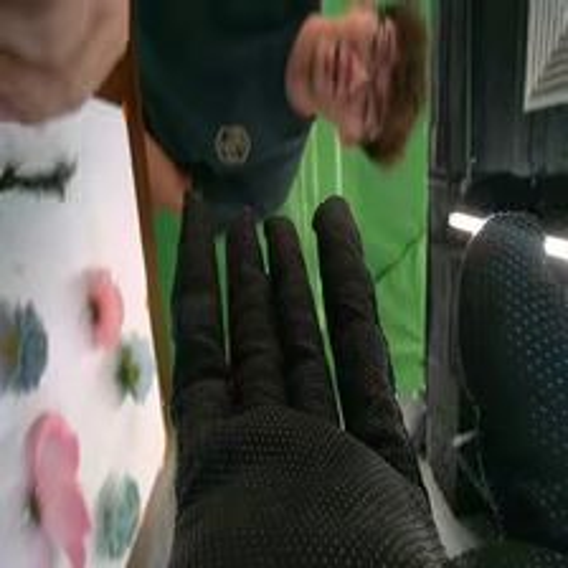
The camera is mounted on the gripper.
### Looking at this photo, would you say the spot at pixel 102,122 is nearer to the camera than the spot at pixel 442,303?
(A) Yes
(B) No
(A)

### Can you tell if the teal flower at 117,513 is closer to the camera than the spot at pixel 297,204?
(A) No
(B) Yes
(B)

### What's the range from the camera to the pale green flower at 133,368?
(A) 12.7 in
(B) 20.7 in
(A)

